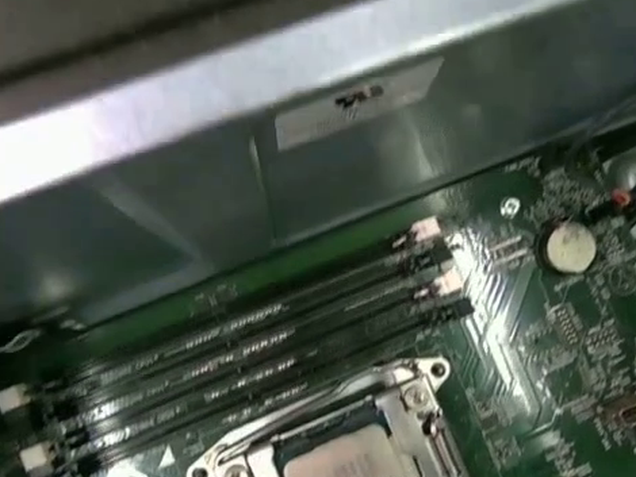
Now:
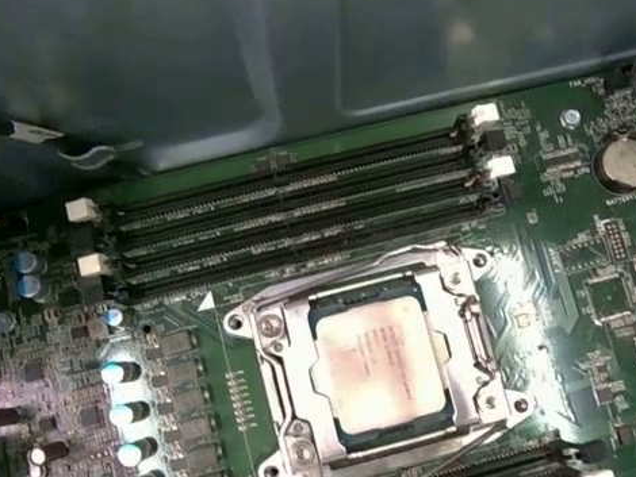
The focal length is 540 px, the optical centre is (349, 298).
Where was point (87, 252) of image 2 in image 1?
[28, 434]
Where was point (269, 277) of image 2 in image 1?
[228, 422]
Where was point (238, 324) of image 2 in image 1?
[203, 475]
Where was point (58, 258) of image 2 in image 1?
out of view
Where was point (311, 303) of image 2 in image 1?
[275, 445]
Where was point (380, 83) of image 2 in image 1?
[314, 217]
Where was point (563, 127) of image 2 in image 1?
[504, 217]
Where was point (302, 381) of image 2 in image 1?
out of view
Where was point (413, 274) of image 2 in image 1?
[373, 398]
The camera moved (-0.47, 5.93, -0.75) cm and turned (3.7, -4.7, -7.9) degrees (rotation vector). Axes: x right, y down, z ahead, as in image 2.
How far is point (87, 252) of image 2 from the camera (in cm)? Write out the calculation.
Match in image 1: (28, 434)
Lens distortion: small
Without the rotation = (28, 434) rotated by (-3.7, 4.7, 7.9) degrees = (64, 423)
Shift in y = 423 - 252 = 171 px
Pixels from centre = 423 - 298 = 125 px
Depth = (focal length * move down - pixels from centre * move ahead) / shift = (540 * 5.93 - 125 * (-0.75)) / 171 = (3202.2 - (-93.75)) / 171 = 3295.95 / 171 = 19.3 cm
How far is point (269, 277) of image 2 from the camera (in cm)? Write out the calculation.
Match in image 1: (228, 422)
Lens distortion: small
Without the rotation = (228, 422) rotated by (-3.7, 4.7, 7.9) degrees = (254, 442)
Shift in y = 442 - 277 = 165 px
Pixels from centre = 442 - 298 = 144 px
Depth = (focal length * move down - pixels from centre * move ahead) / shift = (540 * 5.93 - 144 * (-0.75)) / 165 = (3202.2 - (-108)) / 165 = 3310.2 / 165 = 20.1 cm
